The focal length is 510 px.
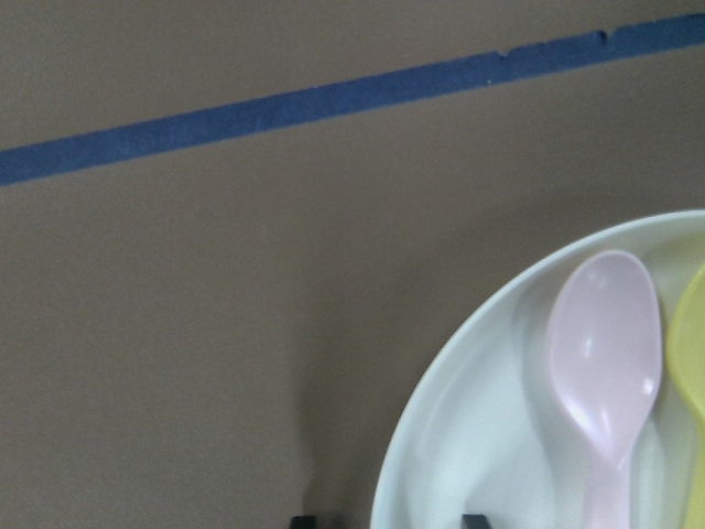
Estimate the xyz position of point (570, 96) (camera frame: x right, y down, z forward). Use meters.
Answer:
(0.065, -0.051, 0.154)

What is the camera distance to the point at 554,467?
15.1 cm

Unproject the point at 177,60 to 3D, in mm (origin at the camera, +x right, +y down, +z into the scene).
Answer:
(-51, -60, 149)

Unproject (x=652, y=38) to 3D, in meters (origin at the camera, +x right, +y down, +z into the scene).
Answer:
(0.091, -0.069, 0.154)

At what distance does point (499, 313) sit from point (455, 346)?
0.02 metres

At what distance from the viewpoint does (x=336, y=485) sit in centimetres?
15.7

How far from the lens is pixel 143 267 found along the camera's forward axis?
0.496 ft

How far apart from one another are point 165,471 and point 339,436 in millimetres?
53

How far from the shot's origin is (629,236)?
0.14 meters

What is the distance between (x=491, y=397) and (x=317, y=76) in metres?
0.11

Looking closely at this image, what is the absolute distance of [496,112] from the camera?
15.3 cm

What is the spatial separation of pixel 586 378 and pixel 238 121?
0.413ft

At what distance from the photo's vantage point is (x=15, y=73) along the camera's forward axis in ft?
0.48

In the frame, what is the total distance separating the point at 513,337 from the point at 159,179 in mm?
114

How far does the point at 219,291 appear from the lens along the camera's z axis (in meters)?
0.15

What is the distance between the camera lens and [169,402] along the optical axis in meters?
0.15

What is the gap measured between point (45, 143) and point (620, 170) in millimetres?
171

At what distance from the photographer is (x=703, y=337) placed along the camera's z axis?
14.5cm
